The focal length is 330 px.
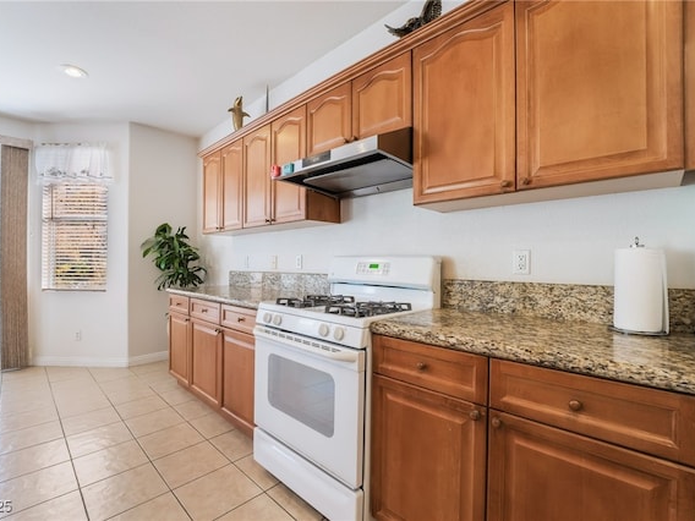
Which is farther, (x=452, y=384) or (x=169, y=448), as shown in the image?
(x=169, y=448)

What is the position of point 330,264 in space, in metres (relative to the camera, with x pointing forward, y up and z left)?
(2.31, -0.03, 0.12)

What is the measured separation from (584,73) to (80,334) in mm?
4708

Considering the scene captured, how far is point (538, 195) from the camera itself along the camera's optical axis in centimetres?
145

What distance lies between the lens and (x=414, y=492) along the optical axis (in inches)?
49.7

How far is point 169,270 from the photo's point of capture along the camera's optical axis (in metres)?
3.75

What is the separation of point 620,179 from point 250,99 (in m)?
3.00

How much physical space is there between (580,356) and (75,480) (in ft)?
7.82

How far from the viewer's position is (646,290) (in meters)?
1.18

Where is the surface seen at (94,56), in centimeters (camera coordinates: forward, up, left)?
(239, 151, 187)

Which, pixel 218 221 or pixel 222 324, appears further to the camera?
pixel 218 221

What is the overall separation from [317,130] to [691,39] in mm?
1597

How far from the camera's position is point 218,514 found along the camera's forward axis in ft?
4.95

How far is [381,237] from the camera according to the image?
216cm

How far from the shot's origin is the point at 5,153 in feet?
10.8

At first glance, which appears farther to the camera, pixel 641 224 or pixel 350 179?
pixel 350 179

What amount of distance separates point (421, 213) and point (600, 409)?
127 centimetres

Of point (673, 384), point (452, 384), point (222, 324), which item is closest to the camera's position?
point (673, 384)

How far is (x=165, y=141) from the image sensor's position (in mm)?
3880

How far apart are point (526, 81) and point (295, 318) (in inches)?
54.6

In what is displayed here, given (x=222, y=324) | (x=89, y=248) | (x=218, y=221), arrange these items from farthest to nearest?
(x=89, y=248) → (x=218, y=221) → (x=222, y=324)

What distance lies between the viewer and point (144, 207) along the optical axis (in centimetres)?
371

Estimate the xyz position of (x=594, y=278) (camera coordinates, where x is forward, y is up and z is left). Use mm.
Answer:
(1425, -73, -1019)
